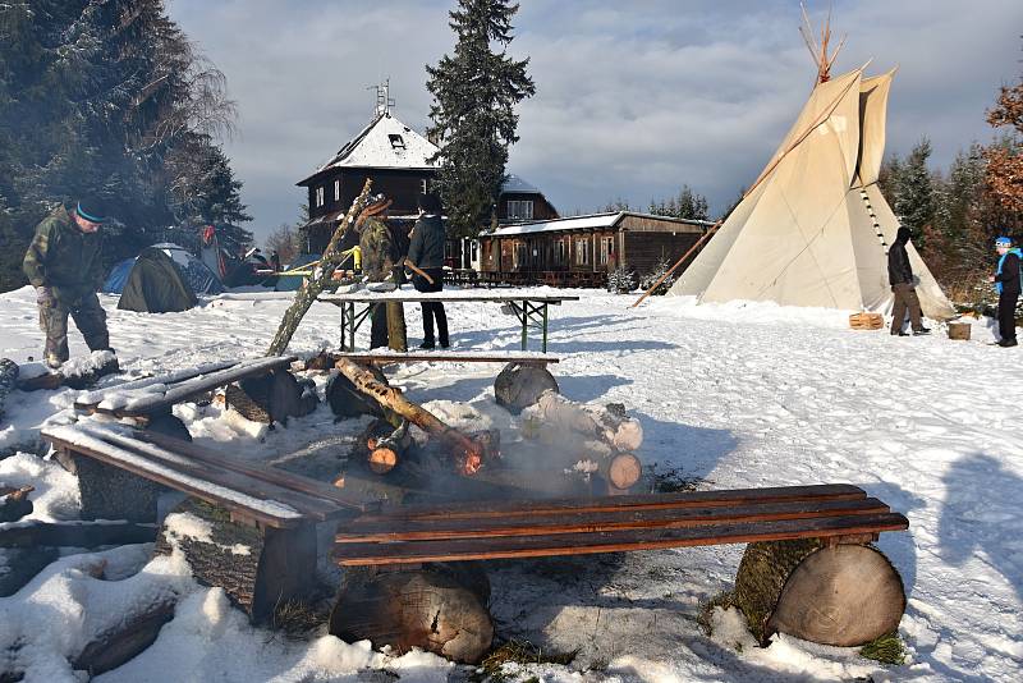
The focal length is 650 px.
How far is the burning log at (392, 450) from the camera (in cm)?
396.1
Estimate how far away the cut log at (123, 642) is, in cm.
248.4
